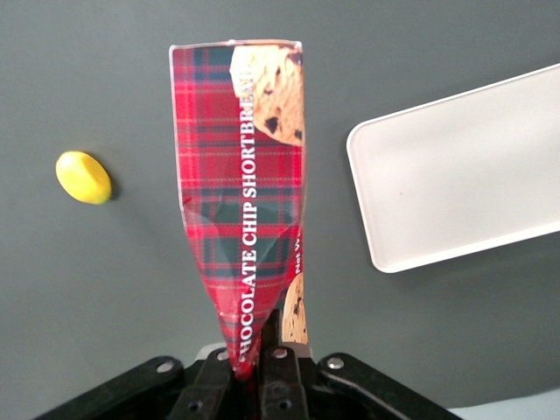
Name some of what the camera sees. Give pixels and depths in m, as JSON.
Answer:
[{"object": "box", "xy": [241, 174], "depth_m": 0.106}, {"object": "pale pinkish-white tray", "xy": [455, 179], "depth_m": 0.535}]

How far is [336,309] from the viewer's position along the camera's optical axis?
640 millimetres

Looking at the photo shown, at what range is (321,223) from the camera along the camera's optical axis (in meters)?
0.568

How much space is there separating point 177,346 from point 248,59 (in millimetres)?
680

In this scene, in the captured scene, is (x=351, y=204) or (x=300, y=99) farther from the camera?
(x=351, y=204)

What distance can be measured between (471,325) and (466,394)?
18.5cm

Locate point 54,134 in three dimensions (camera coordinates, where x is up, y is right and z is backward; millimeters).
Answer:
(120, -340, -503)

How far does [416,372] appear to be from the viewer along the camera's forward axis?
2.284ft

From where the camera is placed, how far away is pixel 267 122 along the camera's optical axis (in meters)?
0.104

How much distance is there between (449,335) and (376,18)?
577mm

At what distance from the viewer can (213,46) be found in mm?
101

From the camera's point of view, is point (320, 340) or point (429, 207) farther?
point (320, 340)

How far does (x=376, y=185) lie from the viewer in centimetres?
53.7

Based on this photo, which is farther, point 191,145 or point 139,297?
point 139,297

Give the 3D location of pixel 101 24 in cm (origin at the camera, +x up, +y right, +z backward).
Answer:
(25.2, -24.0, -44.5)

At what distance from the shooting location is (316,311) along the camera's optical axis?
63.9cm

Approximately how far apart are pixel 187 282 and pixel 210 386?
544 millimetres

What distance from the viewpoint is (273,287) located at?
4.40 inches
